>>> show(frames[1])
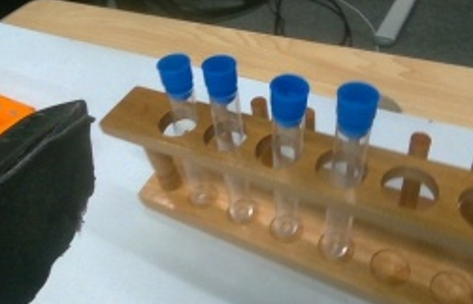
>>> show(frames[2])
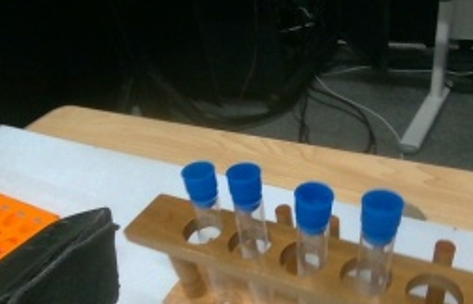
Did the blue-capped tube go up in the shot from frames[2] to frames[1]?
yes
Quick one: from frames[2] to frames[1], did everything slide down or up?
up
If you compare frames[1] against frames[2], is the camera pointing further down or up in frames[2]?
up
